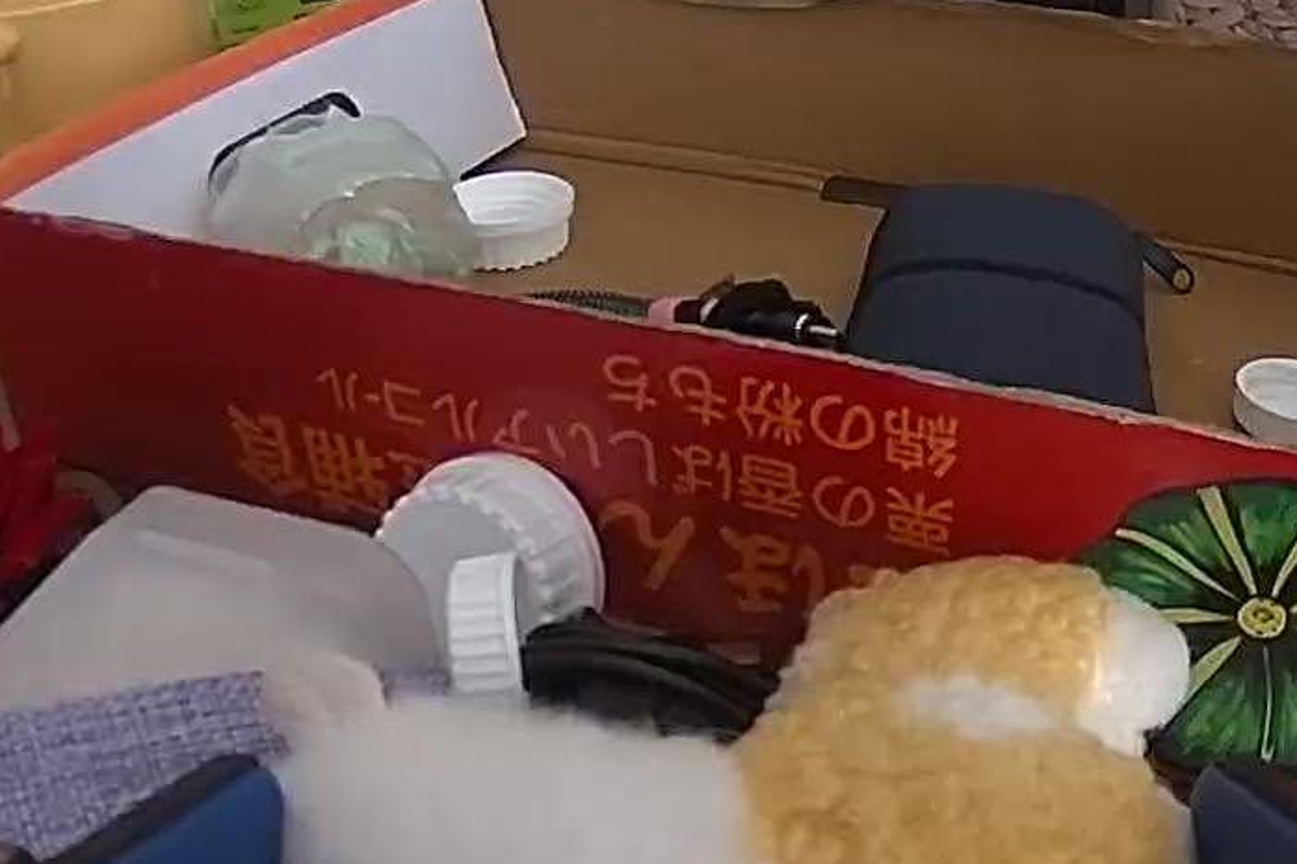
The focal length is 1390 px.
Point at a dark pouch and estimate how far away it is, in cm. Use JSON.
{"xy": [1013, 275], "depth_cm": 31.9}
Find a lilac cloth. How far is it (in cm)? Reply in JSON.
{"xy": [0, 768], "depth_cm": 15.0}
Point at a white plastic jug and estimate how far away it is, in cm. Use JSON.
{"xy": [223, 591], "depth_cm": 20.3}
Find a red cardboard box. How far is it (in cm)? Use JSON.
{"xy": [558, 387], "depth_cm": 22.8}
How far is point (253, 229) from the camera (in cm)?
33.3
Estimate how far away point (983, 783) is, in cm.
13.5
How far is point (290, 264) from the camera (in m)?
0.238
